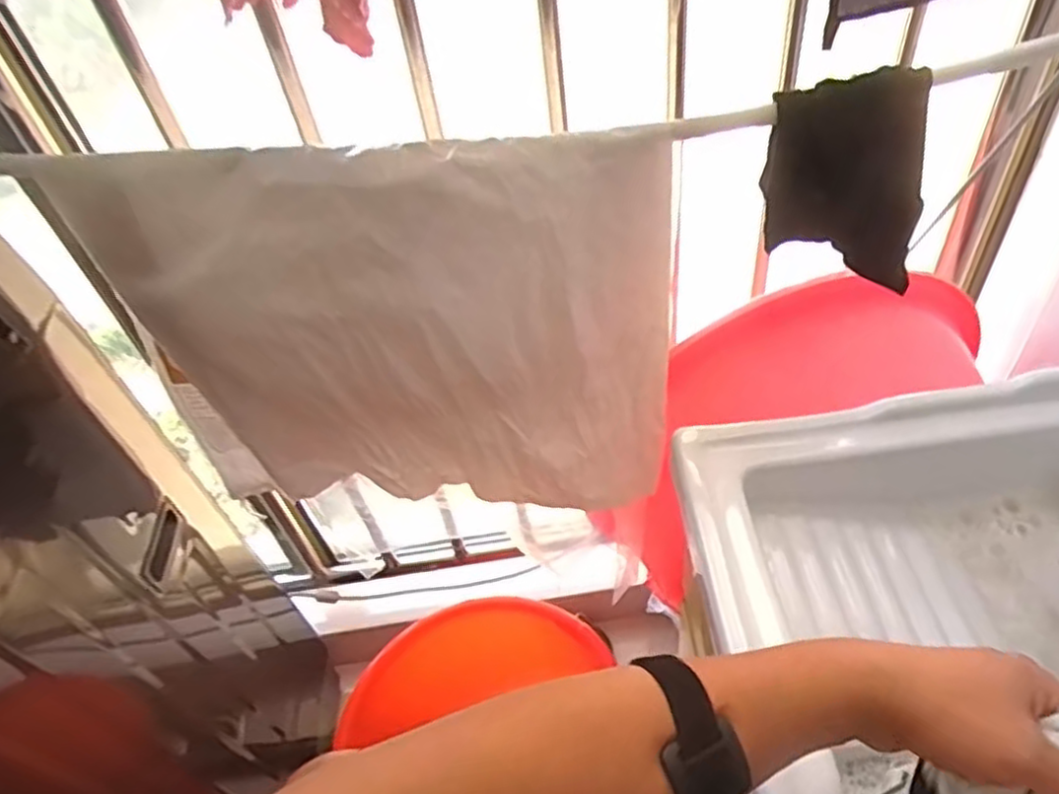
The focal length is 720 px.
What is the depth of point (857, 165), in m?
0.59
